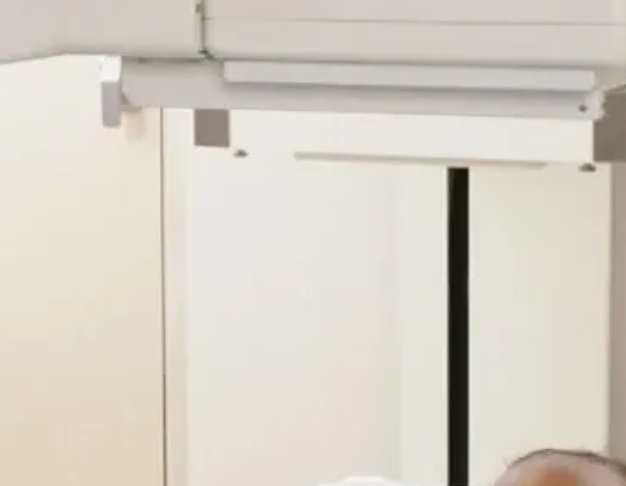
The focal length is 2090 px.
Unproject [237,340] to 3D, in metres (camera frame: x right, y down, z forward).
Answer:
(-0.12, 0.16, 3.41)

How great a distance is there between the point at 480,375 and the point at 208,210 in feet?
2.09

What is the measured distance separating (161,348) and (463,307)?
81 centimetres

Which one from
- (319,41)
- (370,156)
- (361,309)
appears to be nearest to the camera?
(319,41)

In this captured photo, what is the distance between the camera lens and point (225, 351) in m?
3.41

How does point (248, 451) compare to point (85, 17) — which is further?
point (248, 451)

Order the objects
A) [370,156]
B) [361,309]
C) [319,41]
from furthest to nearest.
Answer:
1. [361,309]
2. [370,156]
3. [319,41]

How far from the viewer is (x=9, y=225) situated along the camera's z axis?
3.69 meters

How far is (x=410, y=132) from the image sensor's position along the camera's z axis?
105 inches

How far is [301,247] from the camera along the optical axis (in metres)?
3.39

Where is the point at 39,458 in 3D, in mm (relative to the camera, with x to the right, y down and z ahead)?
(-494, 390, 3768)

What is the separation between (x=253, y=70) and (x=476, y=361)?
1934 mm

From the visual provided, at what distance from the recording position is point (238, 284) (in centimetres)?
341

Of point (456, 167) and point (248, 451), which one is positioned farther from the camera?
point (248, 451)

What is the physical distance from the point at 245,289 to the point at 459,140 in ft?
2.74

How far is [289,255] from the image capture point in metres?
3.40

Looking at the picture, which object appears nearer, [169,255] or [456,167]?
[456,167]

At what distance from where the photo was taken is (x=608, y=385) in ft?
10.1

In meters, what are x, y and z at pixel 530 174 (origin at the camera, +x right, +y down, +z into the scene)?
(0.31, -0.10, 2.99)

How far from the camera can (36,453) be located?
377 cm

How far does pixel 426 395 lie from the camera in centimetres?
300

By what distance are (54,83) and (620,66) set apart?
104 inches

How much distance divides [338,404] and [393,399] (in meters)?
0.09
